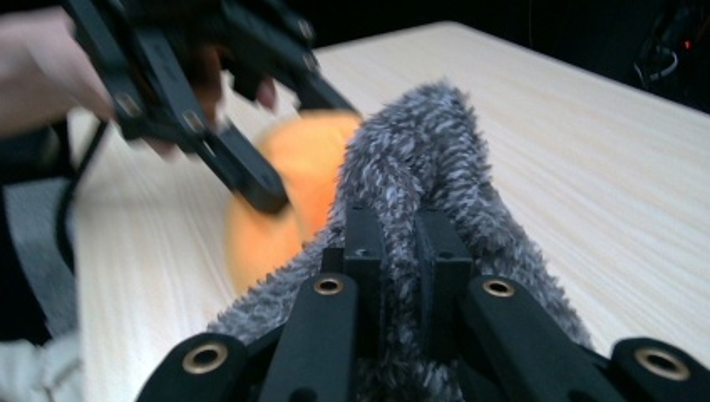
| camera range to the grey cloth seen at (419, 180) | 96 mm |
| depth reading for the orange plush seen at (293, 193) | 128 mm |
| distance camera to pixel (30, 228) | 1217 mm |
